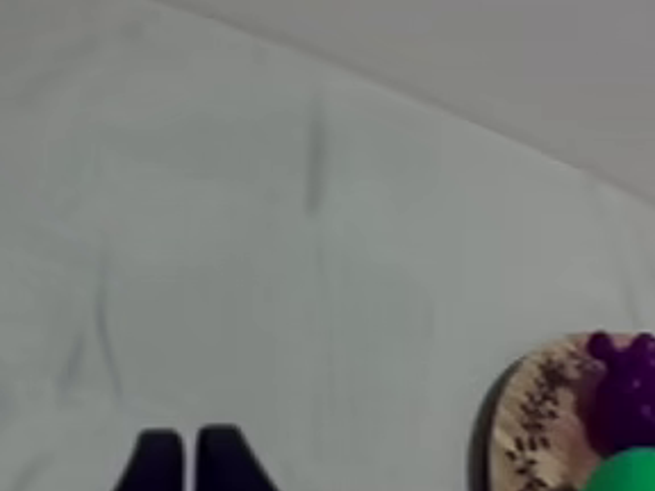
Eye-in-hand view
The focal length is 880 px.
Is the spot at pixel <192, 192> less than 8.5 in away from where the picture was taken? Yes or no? no
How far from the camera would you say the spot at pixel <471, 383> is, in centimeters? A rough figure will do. 45 cm
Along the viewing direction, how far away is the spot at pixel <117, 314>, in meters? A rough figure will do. 0.39 m
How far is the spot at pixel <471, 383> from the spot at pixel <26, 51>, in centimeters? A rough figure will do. 35 cm
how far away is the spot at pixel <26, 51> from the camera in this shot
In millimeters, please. 541 mm
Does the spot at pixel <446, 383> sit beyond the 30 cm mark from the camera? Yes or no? yes
